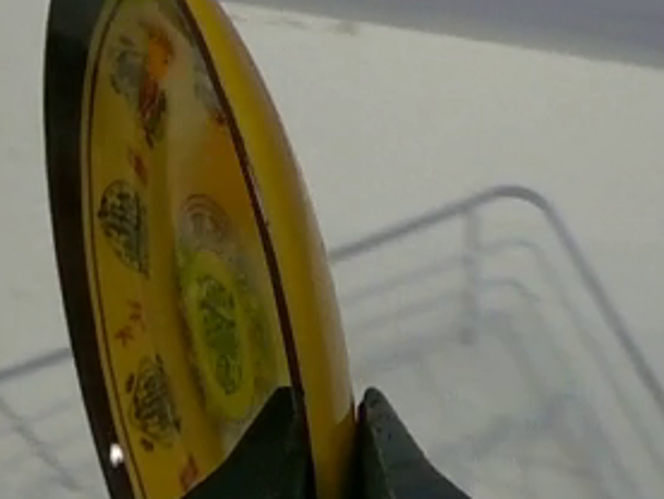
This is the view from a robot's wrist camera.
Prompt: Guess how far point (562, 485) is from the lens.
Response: About 484 mm.

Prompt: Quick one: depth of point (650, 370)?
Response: About 513 mm.

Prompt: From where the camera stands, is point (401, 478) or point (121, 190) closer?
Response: Point (401, 478).

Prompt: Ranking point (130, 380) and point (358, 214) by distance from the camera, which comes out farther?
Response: Point (358, 214).

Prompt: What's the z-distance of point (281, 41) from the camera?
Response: About 661 mm.

